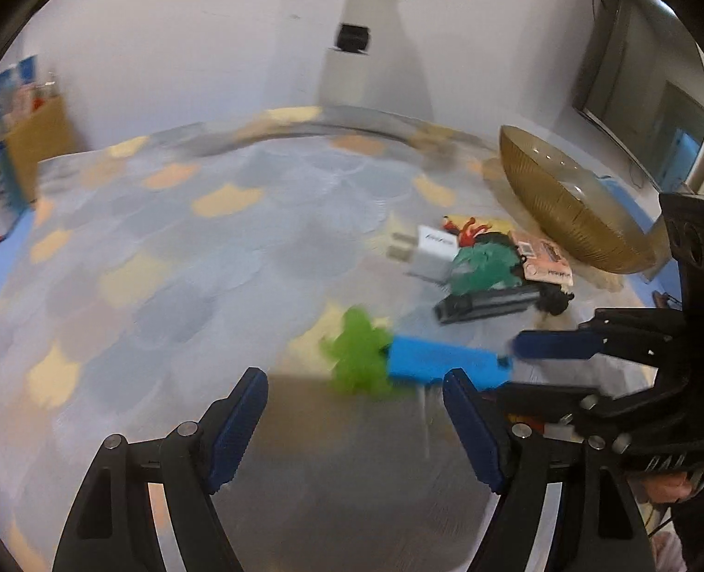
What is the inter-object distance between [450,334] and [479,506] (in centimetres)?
10.2

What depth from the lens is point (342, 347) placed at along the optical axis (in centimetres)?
14.3

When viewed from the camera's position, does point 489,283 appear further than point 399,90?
No

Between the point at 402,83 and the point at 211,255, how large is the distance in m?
0.331

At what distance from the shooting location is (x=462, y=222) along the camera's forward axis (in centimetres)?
22.1

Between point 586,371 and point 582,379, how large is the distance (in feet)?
0.037

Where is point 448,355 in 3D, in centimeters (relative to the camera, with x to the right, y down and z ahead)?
(5.0, 3.6, 13.8)

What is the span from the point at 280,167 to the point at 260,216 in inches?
2.31

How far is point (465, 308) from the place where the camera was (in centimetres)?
15.2

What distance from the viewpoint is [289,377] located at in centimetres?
13.0

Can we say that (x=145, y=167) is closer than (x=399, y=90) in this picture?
Yes

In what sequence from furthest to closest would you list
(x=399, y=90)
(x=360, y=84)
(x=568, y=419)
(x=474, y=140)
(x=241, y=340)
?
(x=474, y=140), (x=399, y=90), (x=360, y=84), (x=241, y=340), (x=568, y=419)

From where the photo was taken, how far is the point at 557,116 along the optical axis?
0.368m

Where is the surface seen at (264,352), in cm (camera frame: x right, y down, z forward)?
(-4.4, 3.3, 13.5)

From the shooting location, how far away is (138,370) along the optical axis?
0.112 metres

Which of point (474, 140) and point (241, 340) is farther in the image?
point (474, 140)

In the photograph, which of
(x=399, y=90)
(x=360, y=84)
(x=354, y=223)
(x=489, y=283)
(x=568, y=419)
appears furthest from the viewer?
(x=399, y=90)

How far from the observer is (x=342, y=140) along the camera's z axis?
262mm

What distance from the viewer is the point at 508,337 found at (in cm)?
16.8

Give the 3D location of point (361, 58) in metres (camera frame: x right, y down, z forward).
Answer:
(0.009, -0.222, 0.212)

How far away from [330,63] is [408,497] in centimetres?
33.6

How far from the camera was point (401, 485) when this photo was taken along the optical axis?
10.4 centimetres

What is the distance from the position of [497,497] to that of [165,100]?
1.555 feet
